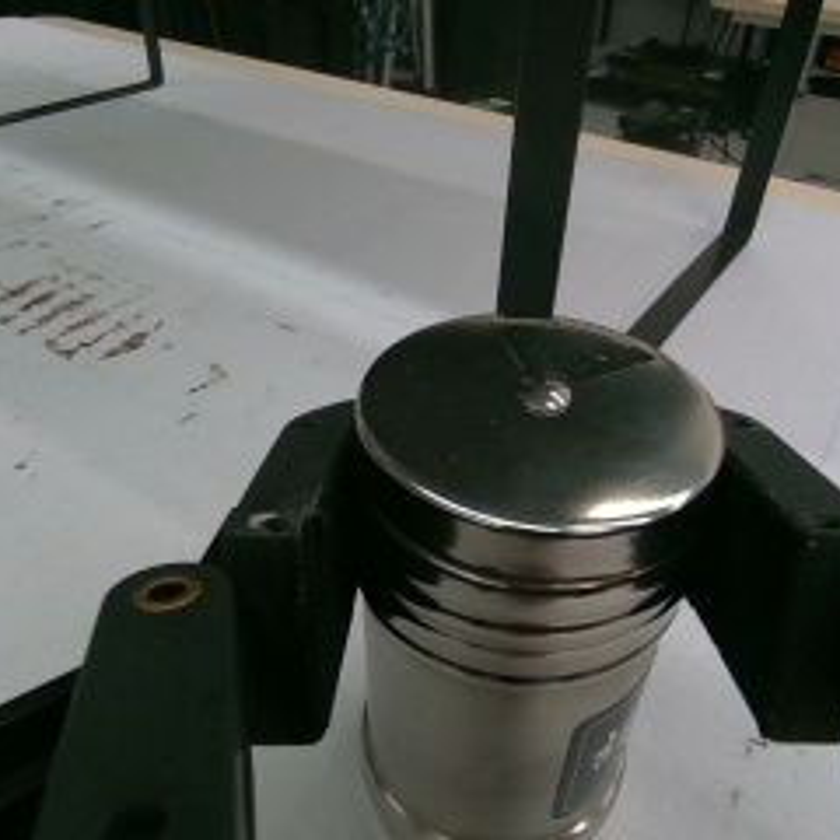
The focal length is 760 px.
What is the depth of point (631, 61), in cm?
286.5
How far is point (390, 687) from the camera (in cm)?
8.2
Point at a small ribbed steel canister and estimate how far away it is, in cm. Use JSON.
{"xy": [537, 456], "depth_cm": 6.6}
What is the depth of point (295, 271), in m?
0.275
